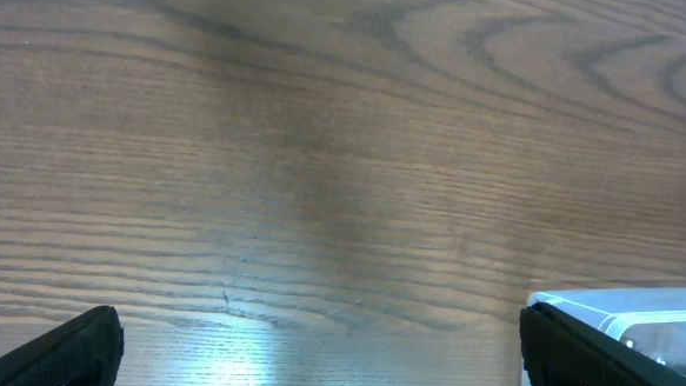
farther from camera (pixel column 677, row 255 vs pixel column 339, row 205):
pixel column 677, row 255
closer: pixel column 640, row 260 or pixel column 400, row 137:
pixel column 400, row 137
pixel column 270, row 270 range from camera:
303 mm
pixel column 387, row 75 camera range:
320 mm
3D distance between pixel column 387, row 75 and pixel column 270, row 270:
187 mm
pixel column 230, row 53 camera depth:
295 mm
